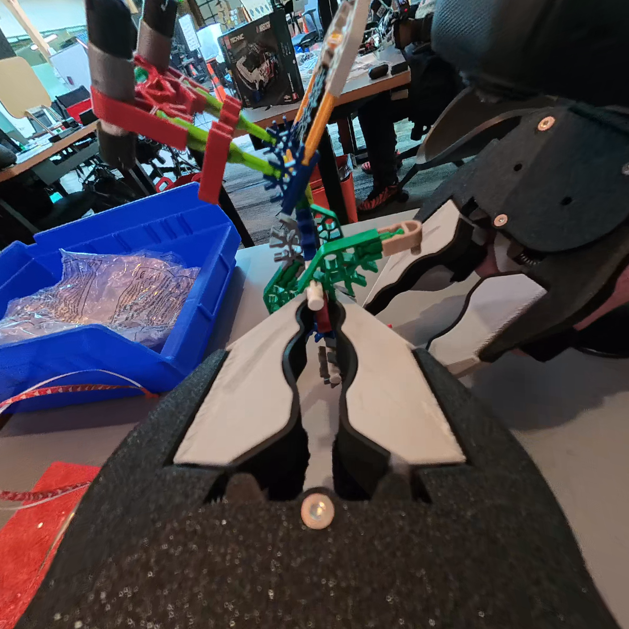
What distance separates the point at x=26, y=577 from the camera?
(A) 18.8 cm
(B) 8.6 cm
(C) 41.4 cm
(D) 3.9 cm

(A) 18.8 cm

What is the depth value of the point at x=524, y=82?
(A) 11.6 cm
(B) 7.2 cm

(B) 7.2 cm

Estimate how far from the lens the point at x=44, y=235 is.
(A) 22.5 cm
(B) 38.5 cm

(B) 38.5 cm

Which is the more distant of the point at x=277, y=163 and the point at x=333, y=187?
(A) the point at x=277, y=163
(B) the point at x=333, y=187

(B) the point at x=333, y=187

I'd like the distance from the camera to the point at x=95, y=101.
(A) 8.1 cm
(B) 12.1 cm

(A) 8.1 cm

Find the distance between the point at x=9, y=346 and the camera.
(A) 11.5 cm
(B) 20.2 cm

(B) 20.2 cm

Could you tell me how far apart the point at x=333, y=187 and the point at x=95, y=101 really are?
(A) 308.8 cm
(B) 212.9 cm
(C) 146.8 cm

(C) 146.8 cm

